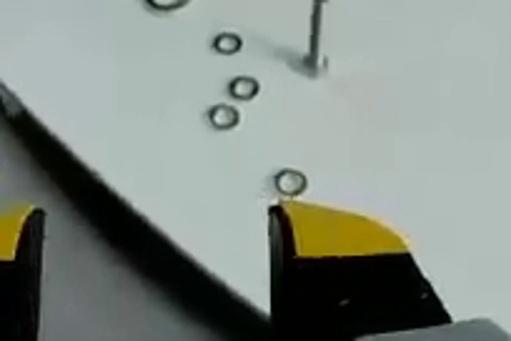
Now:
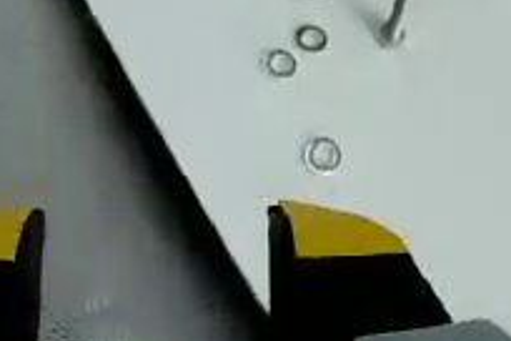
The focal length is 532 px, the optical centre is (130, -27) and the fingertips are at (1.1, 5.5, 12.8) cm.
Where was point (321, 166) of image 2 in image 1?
[290, 193]
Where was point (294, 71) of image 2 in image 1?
[237, 121]
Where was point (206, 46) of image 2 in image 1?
[148, 119]
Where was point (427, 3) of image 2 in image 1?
[339, 32]
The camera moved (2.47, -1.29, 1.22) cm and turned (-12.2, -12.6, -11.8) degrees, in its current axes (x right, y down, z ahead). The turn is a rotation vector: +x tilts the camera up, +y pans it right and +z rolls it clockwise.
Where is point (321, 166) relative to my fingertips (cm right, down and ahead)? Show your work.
Match in image 1: (290, 193)
Lens distortion: too large to triangulate
Estimated depth ≈ 24.3 cm
Right of the camera ≈ 9.6 cm
Down from the camera ≈ 9.7 cm
Offset = (right, down, depth) - fingertips = (9.6, 9.7, 24.3) - (1.1, 5.5, 12.8) = (8.5, 4.2, 11.5) cm
Would closing now pinch that exact spot? no
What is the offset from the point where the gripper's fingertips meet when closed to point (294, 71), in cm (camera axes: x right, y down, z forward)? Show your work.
Match in image 1: (237, 121)
Lens distortion: too large to triangulate
Estimated depth ≈ 28.1 cm
Right of the camera ≈ 9.1 cm
Down from the camera ≈ 5.4 cm
Offset = (right, down, depth) - fingertips = (9.1, 5.4, 28.1) - (1.1, 5.5, 12.8) = (8.0, -0.1, 15.3) cm
Would closing now pinch that exact spot? no
